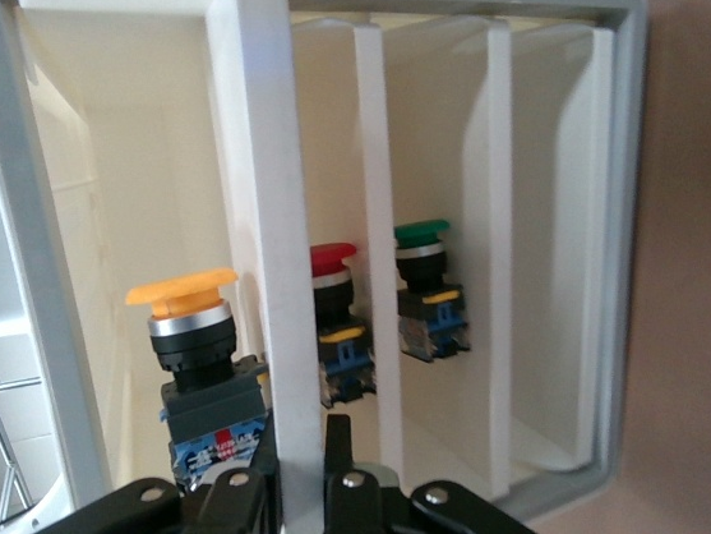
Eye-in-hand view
In terms of depth, which comes first from the camera: point (106, 399) or point (38, 179)?
Answer:
point (38, 179)
Could you estimate how far point (373, 77) is from the camera (cm)?
Answer:
20
So how far away from us is point (552, 270) in this picture (cm)?
Answer:
30
how far away is point (211, 460) from the camera in this shot
I need it in cm.
Answer:
18
